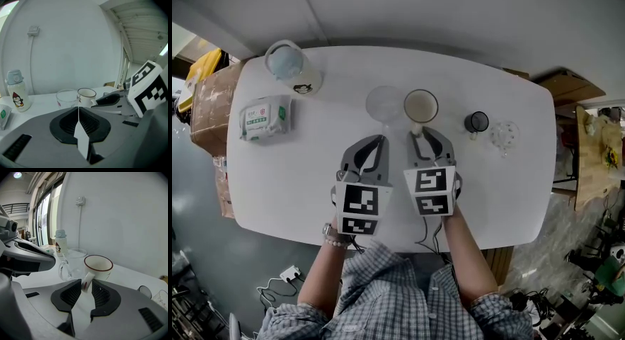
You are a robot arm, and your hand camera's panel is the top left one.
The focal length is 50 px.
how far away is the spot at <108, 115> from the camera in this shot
About 3 inches.
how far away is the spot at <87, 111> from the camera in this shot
About 3 inches.
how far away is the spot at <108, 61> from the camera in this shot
About 32 inches.
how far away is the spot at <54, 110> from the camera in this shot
About 7 inches.
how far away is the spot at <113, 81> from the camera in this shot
About 47 inches.
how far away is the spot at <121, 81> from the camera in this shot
About 125 inches.
